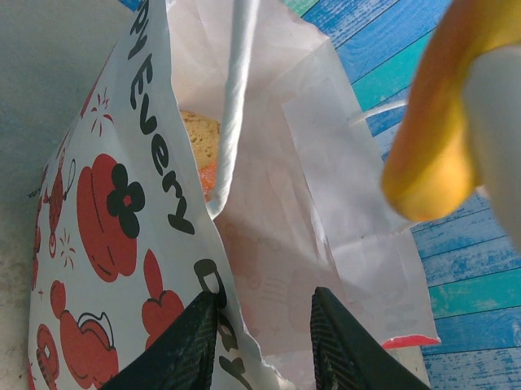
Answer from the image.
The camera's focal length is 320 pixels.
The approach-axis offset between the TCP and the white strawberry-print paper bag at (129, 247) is 0.036 meters.
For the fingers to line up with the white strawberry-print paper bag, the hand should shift 0.055 meters left.
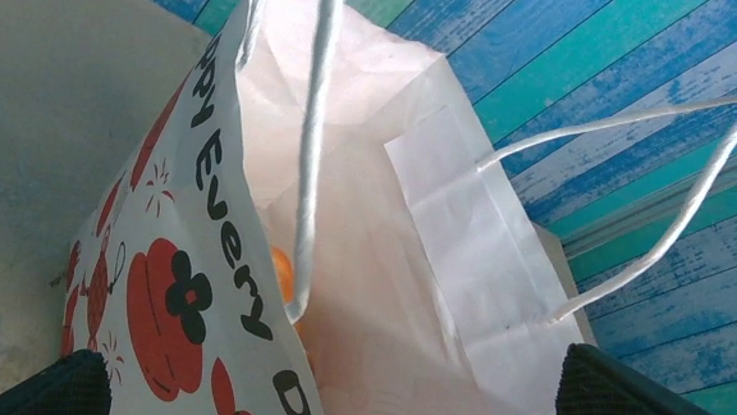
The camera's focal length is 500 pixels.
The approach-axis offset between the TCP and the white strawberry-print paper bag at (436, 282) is 0.136 meters.
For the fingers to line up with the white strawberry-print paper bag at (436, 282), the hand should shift 0.053 meters right.
